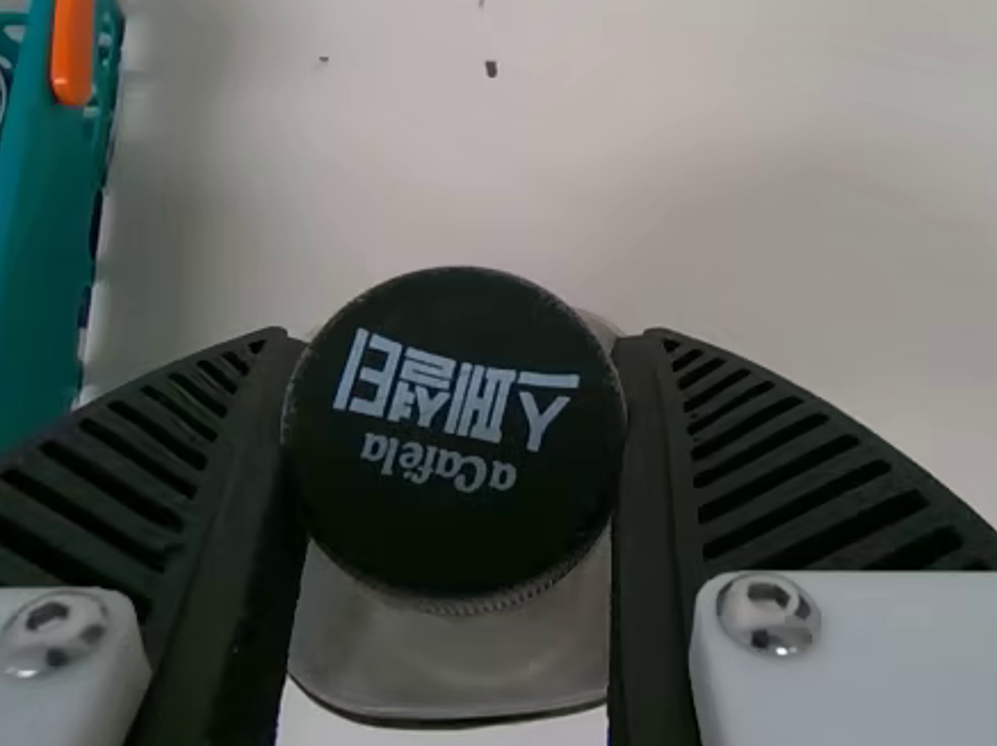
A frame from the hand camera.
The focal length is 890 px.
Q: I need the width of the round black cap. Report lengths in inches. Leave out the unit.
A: 1.5
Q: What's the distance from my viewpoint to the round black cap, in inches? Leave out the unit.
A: 4.0
